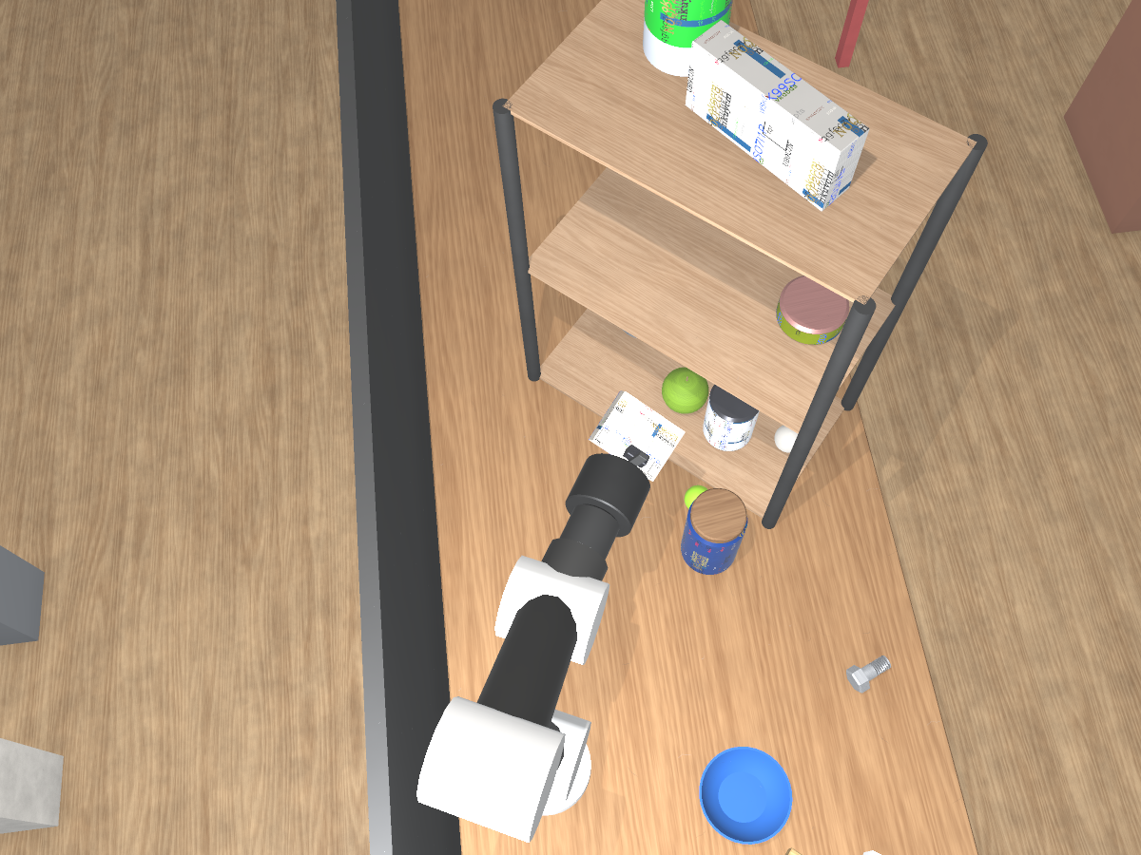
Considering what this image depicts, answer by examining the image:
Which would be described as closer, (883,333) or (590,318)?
(883,333)

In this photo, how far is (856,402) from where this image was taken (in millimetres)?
1573

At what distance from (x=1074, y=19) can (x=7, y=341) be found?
2884 mm

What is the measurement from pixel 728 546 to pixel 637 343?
0.407m

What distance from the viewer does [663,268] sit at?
1.348m

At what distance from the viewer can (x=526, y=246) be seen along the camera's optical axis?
1.305 meters

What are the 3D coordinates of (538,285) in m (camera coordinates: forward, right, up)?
(1.698, -0.052, 0.231)

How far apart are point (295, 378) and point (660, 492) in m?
1.201

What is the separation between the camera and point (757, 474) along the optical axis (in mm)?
1545

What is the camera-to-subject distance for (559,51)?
1112 millimetres

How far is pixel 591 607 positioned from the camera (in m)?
1.089

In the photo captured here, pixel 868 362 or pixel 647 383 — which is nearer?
pixel 868 362

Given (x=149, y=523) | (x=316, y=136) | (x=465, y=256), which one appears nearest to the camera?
(x=465, y=256)

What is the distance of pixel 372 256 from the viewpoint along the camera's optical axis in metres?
1.284

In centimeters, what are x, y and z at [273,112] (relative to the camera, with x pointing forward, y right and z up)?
(277.4, -78.8, 83.6)

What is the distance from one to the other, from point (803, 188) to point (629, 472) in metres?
0.367

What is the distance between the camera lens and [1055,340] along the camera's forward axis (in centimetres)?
243.2
